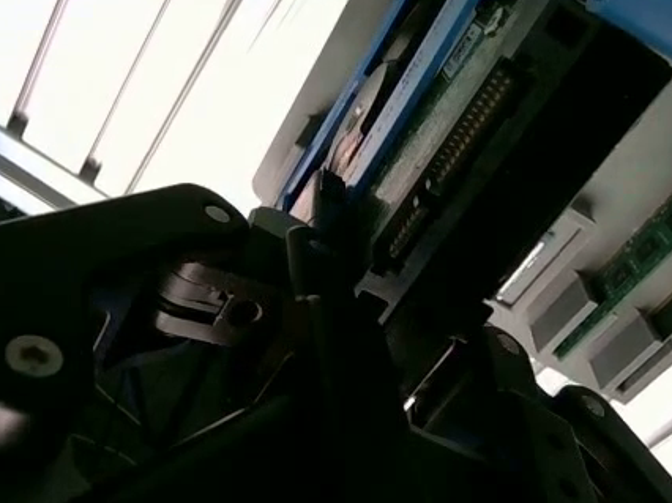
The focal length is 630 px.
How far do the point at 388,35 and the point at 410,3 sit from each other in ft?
0.040

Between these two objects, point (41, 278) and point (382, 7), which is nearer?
point (41, 278)

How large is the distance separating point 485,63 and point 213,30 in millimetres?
184

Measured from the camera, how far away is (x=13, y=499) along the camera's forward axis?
0.064 meters

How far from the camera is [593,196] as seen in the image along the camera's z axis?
270 mm

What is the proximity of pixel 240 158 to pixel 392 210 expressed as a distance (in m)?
0.181

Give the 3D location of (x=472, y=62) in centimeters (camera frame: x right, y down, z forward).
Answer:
(2.6, -3.6, 12.2)

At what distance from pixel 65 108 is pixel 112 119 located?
23 millimetres

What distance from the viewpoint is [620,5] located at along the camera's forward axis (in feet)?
0.316

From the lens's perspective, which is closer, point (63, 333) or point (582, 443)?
point (63, 333)

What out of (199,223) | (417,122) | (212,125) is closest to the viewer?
(199,223)

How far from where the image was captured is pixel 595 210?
0.273 metres

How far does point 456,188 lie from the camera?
0.378 feet

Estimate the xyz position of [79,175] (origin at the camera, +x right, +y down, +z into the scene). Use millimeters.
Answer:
(-127, -37, 307)

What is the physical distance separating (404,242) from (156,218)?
0.152ft

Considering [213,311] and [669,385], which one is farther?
[669,385]

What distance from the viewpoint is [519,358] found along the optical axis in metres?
0.124

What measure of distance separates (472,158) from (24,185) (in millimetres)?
270

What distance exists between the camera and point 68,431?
6.9cm

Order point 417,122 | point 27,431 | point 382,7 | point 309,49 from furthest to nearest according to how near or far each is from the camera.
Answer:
point 309,49
point 382,7
point 417,122
point 27,431

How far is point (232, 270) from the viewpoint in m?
0.113

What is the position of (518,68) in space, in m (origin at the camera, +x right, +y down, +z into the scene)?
(0.030, -0.030, 0.105)

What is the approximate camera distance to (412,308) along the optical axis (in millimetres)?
122
